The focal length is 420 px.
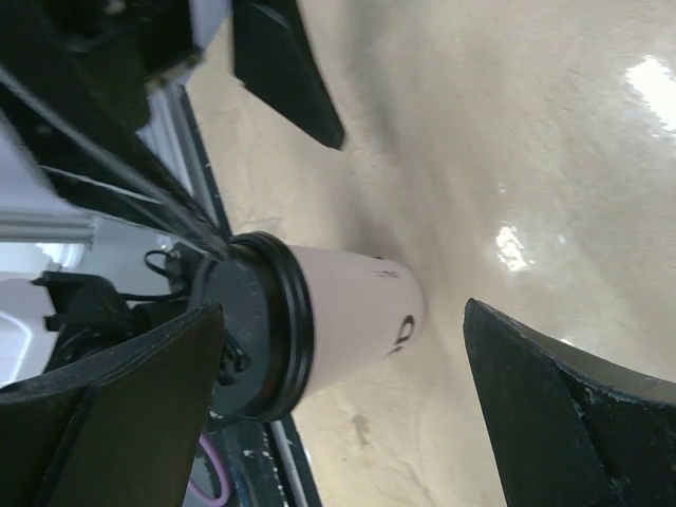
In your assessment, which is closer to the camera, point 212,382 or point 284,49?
point 212,382

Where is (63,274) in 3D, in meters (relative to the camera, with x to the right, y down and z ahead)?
(-0.231, 0.012, 0.336)

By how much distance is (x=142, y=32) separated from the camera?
17.5 cm

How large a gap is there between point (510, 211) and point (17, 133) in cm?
22.1

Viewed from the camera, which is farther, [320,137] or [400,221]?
[400,221]

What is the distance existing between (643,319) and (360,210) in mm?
177

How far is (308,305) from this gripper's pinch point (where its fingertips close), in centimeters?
2.7

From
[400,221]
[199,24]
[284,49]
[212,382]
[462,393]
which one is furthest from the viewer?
[199,24]

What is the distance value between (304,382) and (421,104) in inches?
7.29

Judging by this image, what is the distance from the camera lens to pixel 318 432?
32.8 cm

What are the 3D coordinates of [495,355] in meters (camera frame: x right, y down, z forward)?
(0.042, 0.027, 0.117)

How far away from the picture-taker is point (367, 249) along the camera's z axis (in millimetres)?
292

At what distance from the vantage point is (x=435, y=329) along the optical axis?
25.7 cm

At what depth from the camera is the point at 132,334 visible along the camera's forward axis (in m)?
0.33

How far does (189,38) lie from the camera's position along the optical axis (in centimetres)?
20.1

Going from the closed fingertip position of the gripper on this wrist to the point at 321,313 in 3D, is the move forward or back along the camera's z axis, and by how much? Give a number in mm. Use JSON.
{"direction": "forward", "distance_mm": 29}

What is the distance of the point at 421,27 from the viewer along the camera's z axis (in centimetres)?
26.0

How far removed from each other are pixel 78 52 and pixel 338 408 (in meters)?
0.27

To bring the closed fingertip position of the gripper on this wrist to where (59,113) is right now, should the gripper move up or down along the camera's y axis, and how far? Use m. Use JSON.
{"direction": "up", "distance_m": 0.063}

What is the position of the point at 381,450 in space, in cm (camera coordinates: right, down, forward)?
(2.4, 13.2, 28.6)

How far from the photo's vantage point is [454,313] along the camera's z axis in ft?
0.81

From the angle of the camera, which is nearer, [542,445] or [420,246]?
[542,445]

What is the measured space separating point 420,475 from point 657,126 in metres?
0.23

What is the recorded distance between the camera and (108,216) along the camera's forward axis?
17.7 cm

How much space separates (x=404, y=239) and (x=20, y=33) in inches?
8.22

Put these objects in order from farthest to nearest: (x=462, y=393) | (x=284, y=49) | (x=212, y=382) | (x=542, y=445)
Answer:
1. (x=462, y=393)
2. (x=284, y=49)
3. (x=212, y=382)
4. (x=542, y=445)

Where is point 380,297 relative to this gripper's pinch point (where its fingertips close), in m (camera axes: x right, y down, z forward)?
(0.020, 0.002, 0.072)
